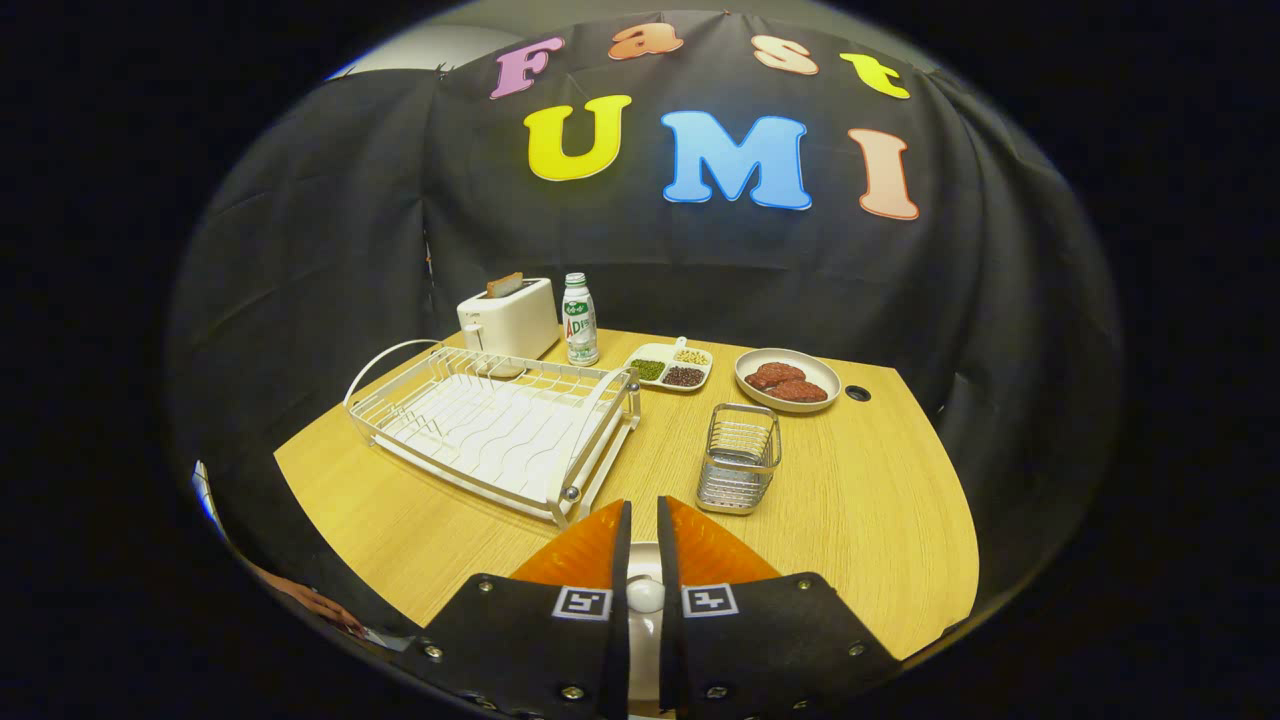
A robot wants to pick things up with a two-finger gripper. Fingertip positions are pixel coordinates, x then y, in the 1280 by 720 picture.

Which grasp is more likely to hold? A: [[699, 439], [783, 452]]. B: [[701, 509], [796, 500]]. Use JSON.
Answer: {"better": "A", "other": "misses"}

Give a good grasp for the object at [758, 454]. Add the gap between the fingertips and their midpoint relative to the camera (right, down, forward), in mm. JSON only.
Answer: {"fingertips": [[697, 444], [783, 453]], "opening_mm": 90, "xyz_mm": [94, 88, 315]}

